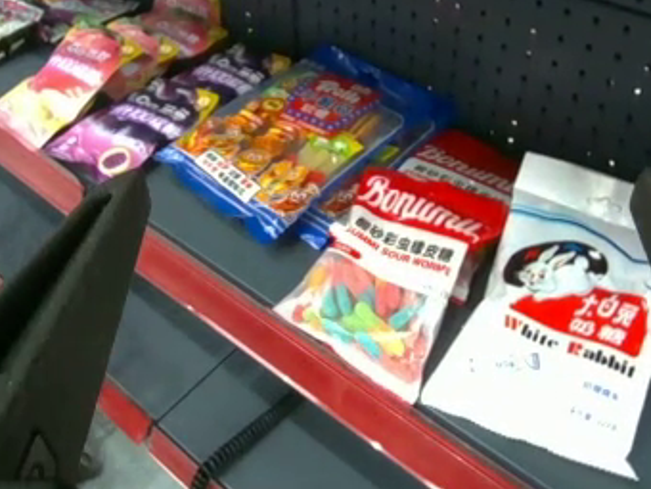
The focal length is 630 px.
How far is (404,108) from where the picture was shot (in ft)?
2.009

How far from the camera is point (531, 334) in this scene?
0.436m

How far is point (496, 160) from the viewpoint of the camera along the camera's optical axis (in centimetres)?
58.7

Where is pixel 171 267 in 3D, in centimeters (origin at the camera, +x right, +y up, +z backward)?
(-13.1, -2.0, -54.7)

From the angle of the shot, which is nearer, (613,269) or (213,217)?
(613,269)

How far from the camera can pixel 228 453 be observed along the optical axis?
828 millimetres

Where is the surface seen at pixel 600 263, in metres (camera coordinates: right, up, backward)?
(0.200, -0.014, -0.454)

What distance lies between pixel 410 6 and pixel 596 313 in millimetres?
339

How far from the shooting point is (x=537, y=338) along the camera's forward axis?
1.422ft

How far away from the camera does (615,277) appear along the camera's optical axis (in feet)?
1.468

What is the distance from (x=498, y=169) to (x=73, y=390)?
0.528 m

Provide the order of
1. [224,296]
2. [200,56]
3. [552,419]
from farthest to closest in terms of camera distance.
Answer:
[200,56]
[224,296]
[552,419]

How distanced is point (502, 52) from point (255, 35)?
13.04 inches

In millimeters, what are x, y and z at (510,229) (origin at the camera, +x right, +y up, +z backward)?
(142, 12, -479)

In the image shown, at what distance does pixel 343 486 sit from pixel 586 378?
45.9cm

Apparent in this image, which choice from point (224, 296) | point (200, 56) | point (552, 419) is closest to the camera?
point (552, 419)

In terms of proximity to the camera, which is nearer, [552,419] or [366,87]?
[552,419]

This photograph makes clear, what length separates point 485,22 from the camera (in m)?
0.557

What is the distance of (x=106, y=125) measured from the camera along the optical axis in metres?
0.642

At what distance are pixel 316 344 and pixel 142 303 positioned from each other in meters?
0.587

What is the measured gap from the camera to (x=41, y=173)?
640 millimetres

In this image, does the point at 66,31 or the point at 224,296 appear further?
the point at 66,31

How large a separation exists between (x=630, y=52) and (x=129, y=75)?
1.657 feet
